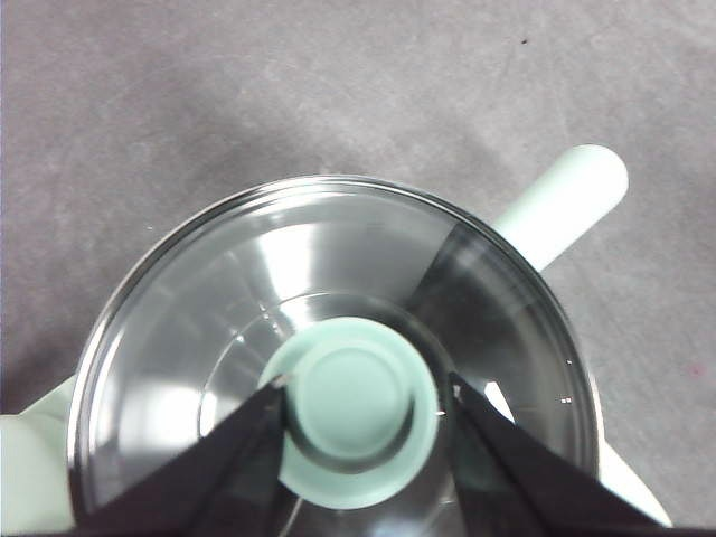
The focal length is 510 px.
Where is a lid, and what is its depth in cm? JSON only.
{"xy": [286, 256], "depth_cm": 19.0}
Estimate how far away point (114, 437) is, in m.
0.157
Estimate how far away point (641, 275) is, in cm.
33.3
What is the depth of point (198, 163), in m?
0.336
